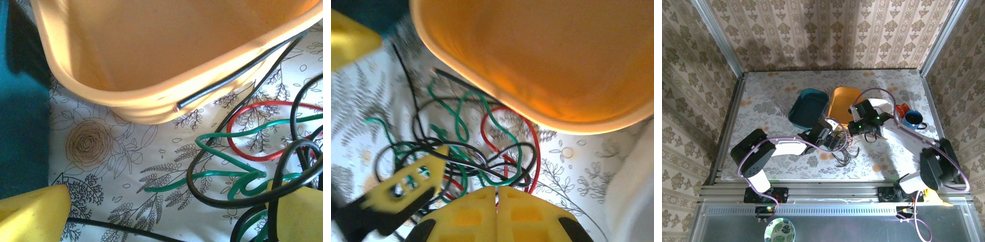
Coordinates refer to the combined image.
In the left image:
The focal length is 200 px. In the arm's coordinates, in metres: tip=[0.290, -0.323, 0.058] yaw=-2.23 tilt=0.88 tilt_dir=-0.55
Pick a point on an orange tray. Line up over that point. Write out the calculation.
Orange tray: pixel (151, 50)
Spot straight below the gripper: (174, 197)
Offset right in the picture ≈ -0.016 m
Offset up in the picture ≈ 0.120 m
Picture right, in the arm's axes = (cos(yaw), sin(yaw)) = (cos(-2.23), sin(-2.23)) = (-0.612, -0.790)
Picture up, in the arm's axes = (-sin(yaw), cos(yaw)) = (0.790, -0.612)
Move = offset right × picture right + offset up × picture up = -0.016 × (-0.612, -0.790) + 0.120 × (0.790, -0.612) = (0.105, -0.061) m
New position = tip + move = (0.290, -0.323) + (0.105, -0.061) = (0.395, -0.384) m
Distance to move = √(0.105² + (-0.061)²) = 0.121 m
Lined up to begin with (within 0.02 m)? 0.121 ≥ 0.02, so no
